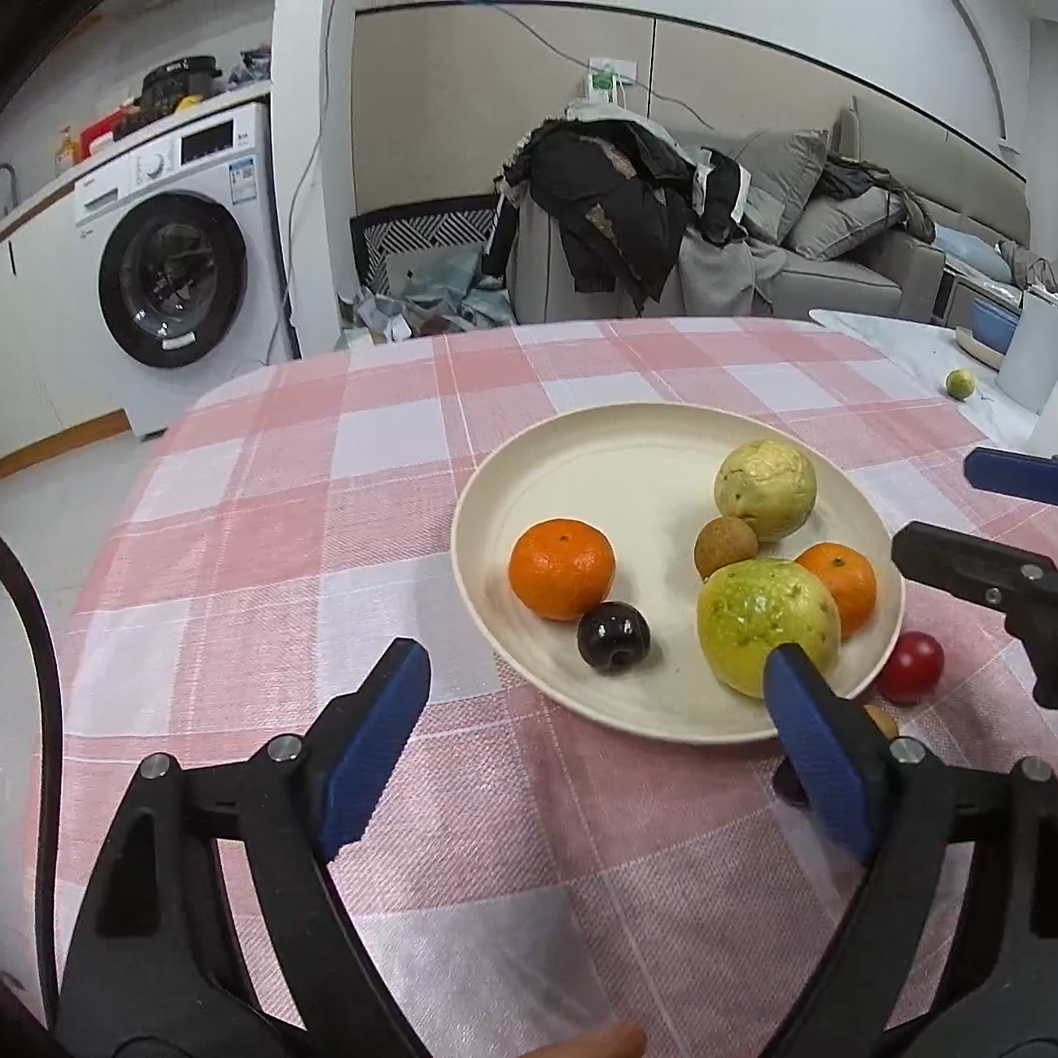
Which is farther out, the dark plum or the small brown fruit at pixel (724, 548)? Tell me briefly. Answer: I think the small brown fruit.
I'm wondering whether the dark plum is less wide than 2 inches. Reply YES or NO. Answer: YES
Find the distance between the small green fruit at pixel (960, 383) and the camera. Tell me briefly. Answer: It's about 23.5 inches away.
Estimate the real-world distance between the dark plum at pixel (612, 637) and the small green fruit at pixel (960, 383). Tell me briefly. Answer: Straight line: 29.1 inches.
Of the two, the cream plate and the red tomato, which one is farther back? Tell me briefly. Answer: That's the cream plate.
